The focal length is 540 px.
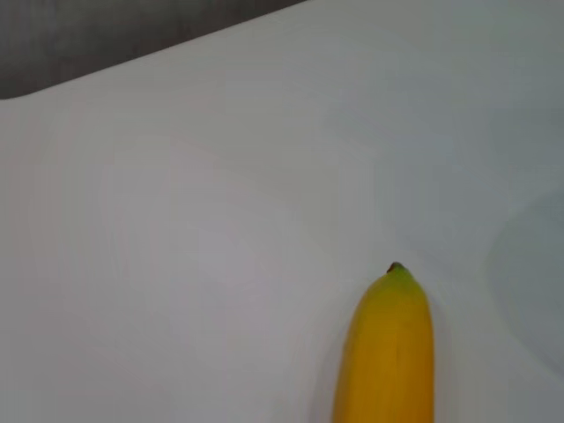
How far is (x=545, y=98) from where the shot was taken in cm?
34.6

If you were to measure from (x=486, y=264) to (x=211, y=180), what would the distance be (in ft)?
0.502

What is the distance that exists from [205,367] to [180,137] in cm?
16.2

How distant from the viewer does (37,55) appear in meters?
0.410

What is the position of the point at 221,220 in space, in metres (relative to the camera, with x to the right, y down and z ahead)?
(-0.029, 0.004, 0.286)

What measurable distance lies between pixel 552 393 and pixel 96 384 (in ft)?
0.604

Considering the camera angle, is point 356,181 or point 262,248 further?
point 356,181

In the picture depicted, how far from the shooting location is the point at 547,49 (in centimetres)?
38.7

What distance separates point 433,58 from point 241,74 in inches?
5.42

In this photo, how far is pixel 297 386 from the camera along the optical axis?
0.220 metres

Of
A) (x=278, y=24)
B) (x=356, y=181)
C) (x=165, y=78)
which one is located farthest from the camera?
(x=278, y=24)

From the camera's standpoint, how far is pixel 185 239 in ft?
0.911

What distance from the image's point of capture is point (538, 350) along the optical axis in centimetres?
22.7

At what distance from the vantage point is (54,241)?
282 mm

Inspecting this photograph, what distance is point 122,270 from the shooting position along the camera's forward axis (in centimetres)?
26.6

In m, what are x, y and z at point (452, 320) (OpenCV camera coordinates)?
(0.078, 0.047, 0.238)

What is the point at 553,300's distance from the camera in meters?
0.243

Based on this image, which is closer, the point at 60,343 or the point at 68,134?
the point at 60,343

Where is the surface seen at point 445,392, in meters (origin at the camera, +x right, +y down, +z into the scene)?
(0.067, 0.071, 0.216)

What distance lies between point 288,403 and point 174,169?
0.518ft

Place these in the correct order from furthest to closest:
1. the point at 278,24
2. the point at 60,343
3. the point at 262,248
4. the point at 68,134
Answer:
the point at 278,24, the point at 68,134, the point at 262,248, the point at 60,343

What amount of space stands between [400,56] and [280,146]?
0.427ft

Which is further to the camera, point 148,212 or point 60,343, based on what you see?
point 148,212
